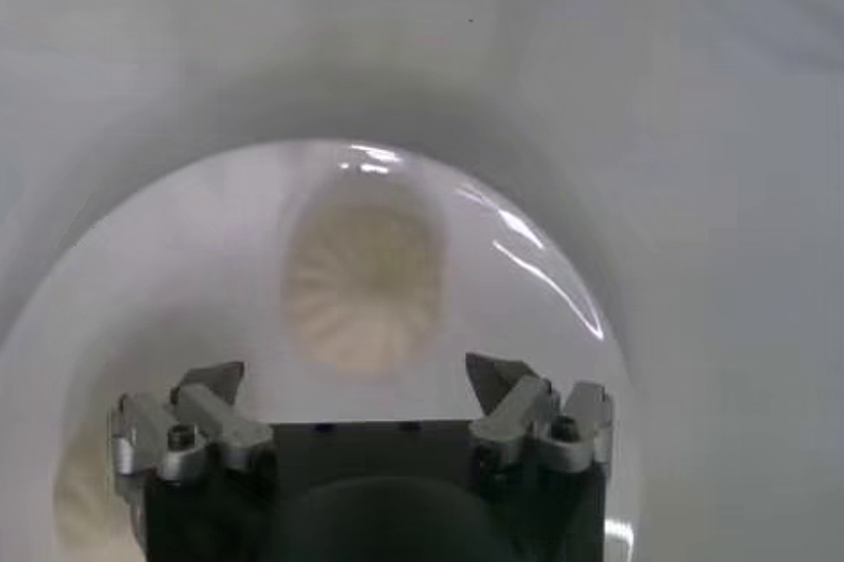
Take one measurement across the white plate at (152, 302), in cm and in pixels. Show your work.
True size: about 29.9 cm
Edges: (0, 352), (619, 350)
Size in the image = sqrt((619 - 0)^2 + (352 - 350)^2) = 619 px
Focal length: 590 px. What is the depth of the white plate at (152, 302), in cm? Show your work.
Distance from the camera = focal length * true size / size in the image = 590 * 29.9 / 619 = 28.5 cm
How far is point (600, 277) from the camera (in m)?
0.328
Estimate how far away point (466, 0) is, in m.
0.327
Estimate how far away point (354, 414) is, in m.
0.302
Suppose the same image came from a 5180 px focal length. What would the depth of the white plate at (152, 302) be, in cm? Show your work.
Distance from the camera = focal length * true size / size in the image = 5180 * 29.9 / 619 = 250.2 cm
